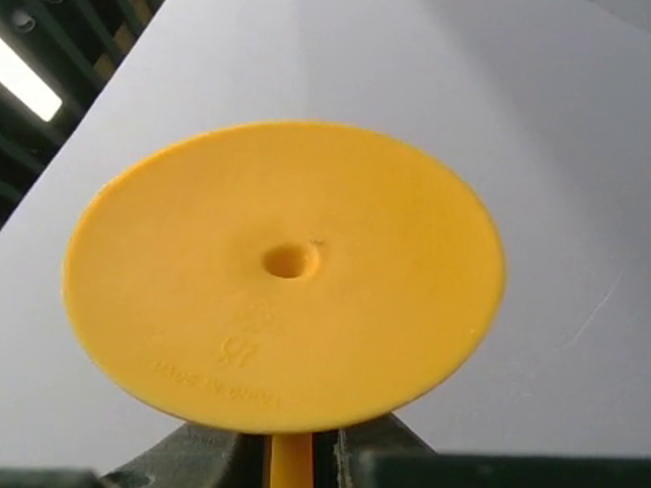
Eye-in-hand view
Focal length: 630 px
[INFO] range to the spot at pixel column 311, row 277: 10.7 cm
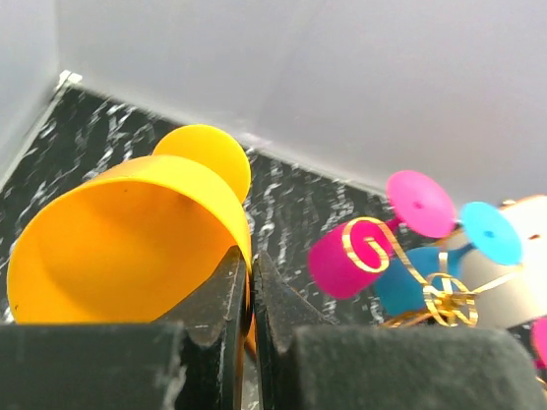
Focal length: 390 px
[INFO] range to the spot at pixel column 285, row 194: 78.7 cm
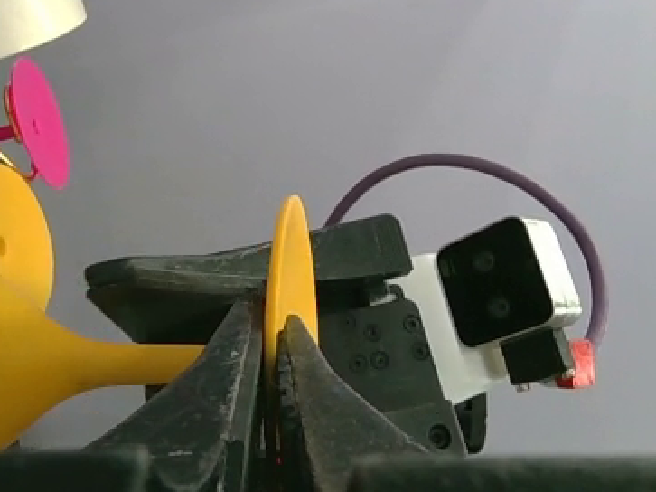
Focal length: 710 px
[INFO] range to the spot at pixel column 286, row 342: 11.3 cm
